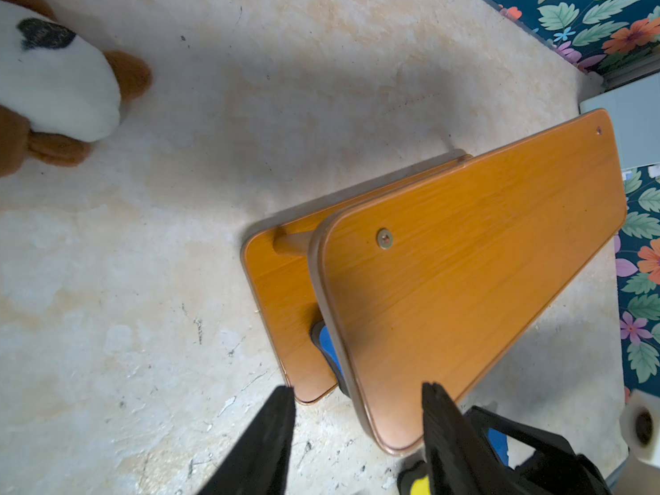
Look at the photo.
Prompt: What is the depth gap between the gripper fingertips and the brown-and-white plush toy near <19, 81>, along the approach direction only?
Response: 99 millimeters

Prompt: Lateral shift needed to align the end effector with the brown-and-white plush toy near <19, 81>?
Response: left: 169 millimeters

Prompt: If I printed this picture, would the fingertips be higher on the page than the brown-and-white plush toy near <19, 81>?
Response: no

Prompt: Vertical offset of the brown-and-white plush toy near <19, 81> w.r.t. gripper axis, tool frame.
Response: up: 84 millimeters

